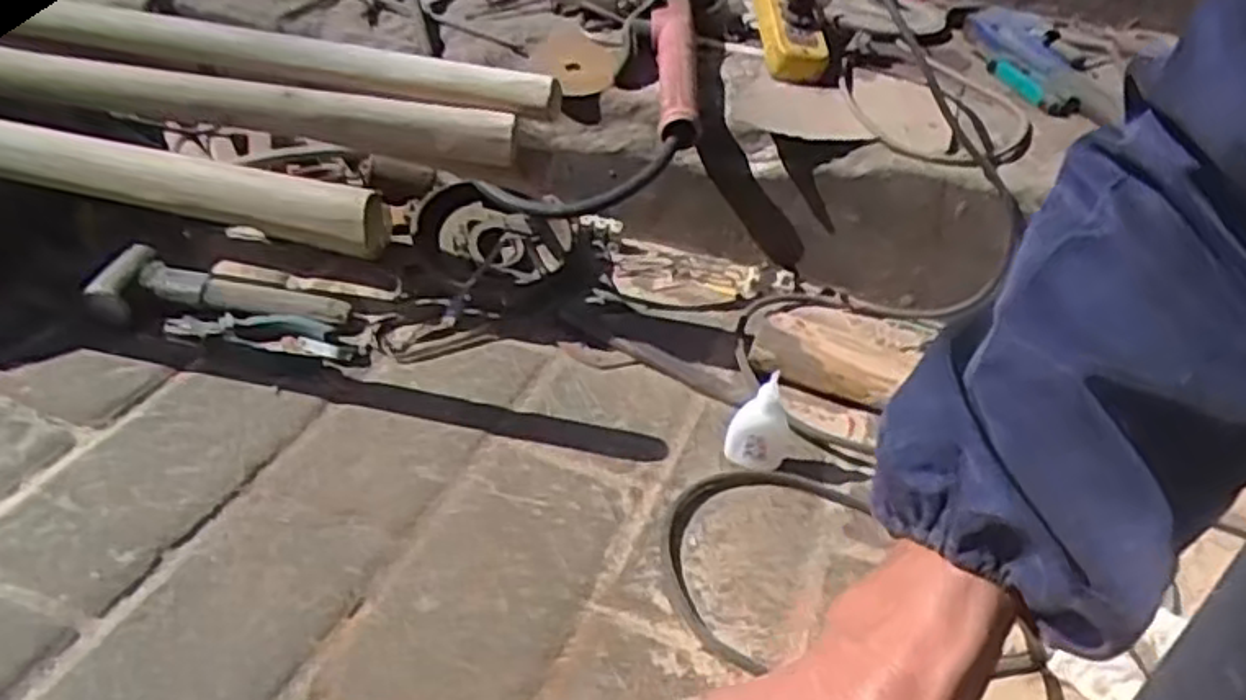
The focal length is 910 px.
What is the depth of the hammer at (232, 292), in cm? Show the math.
Edge pixels: (86, 303), (352, 306)
Real span parallel to the image plane ≈ 22.0 cm
Span in pixels = √((352 − 86)² + (306 − 303)²) = 266 px
Depth = focal length × real span / span in pixels = 910 × 22.0 / 266 = 75.3 cm
